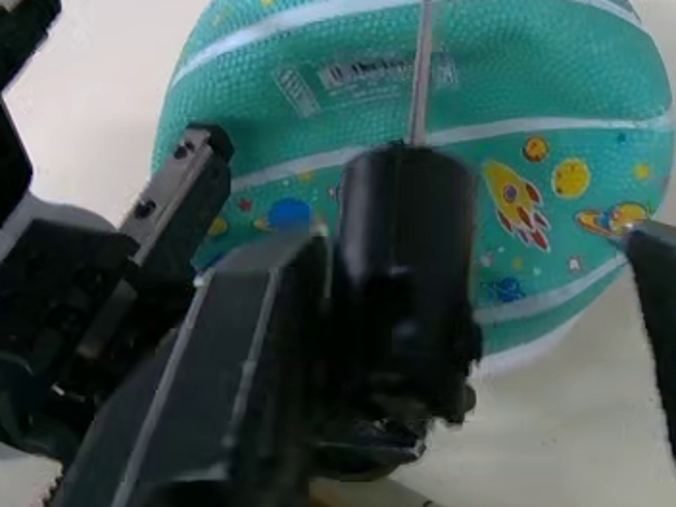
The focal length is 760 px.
Query: How long would a straight line from the ball at (502, 62) to pixel (398, 338) be? Round it.
Result: Roughly 14 cm.
Query: What's the camera's distance to the ball at (502, 62)? Round it.
Result: Roughly 21 cm.
Query: I'm trying to figure out how much farther back pixel (265, 158) is than pixel (431, 191). Any idea? Round it.
Result: Roughly 15 cm.
